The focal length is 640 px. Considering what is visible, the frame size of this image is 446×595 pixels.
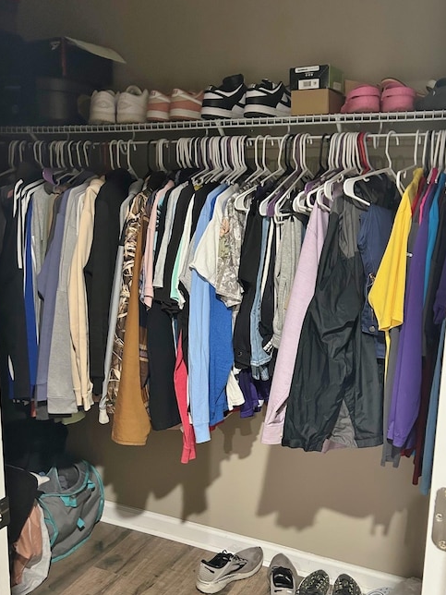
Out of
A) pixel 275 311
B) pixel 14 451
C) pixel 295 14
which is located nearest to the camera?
pixel 275 311

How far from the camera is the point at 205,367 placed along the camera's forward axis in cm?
204

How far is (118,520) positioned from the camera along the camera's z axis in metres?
2.97

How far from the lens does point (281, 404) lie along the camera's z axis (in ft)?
6.34

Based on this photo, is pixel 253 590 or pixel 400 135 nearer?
pixel 400 135

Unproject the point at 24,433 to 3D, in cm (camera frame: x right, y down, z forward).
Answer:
(-88, 60, 281)

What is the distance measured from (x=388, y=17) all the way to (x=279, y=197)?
2.44 ft

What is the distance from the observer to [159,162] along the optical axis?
2.48 meters

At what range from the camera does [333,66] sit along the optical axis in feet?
7.36

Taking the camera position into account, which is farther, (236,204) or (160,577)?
(160,577)

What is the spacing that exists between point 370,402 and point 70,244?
112 centimetres

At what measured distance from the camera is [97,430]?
9.86 ft

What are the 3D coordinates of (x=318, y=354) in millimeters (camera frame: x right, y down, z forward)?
(282, 169, 1875)

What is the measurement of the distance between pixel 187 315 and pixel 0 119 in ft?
4.10

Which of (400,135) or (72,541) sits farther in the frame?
(72,541)

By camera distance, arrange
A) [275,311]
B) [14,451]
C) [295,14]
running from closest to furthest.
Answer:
[275,311]
[295,14]
[14,451]

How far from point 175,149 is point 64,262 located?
70 centimetres

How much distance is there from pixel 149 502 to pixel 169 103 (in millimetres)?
1742

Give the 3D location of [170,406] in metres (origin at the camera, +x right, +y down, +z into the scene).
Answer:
(-0.18, 0.37, 2.14)

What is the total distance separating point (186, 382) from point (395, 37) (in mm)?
1357

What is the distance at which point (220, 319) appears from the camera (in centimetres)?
205

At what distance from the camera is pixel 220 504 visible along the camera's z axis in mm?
2726

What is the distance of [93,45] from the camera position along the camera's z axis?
2604 millimetres
